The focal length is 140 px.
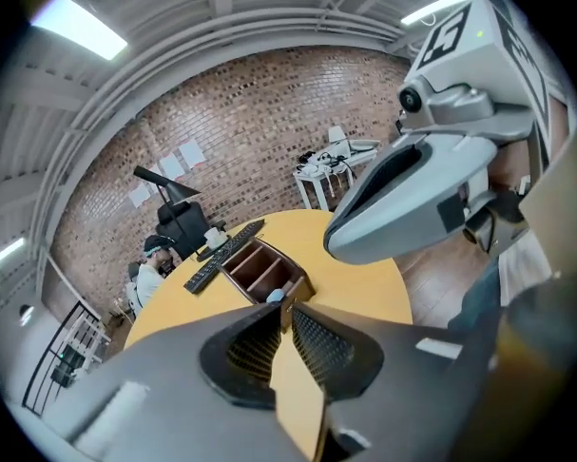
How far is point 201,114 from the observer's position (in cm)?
120.1

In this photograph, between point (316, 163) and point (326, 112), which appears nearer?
point (316, 163)

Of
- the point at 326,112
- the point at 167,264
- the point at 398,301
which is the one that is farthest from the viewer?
the point at 326,112

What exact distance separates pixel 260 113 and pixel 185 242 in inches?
65.71

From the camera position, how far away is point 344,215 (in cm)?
9.3

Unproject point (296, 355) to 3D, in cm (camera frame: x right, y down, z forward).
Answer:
(1.4, 20.1, 18.8)

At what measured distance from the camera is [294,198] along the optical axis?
1.926 m

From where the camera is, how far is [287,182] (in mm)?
1817

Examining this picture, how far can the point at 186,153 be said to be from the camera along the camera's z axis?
132.1cm

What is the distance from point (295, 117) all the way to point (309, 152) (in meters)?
0.482

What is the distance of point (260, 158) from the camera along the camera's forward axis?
63.25 inches

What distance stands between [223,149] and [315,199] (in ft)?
4.360

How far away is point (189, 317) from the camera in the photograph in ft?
1.099

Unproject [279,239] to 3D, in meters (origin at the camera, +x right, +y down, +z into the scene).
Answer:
(-0.032, 0.030, 0.531)

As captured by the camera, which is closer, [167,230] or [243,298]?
[243,298]

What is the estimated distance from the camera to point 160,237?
988 millimetres

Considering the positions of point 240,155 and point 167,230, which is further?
point 240,155

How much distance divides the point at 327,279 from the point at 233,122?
1.856m

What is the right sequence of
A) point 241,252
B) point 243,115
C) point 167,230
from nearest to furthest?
point 241,252 → point 167,230 → point 243,115

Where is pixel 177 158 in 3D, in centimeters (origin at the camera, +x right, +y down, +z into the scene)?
(-128.3, -85.4, 130.2)

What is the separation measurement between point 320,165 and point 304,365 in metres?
1.400

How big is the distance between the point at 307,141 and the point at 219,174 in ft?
3.867

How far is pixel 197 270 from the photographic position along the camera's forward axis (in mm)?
576
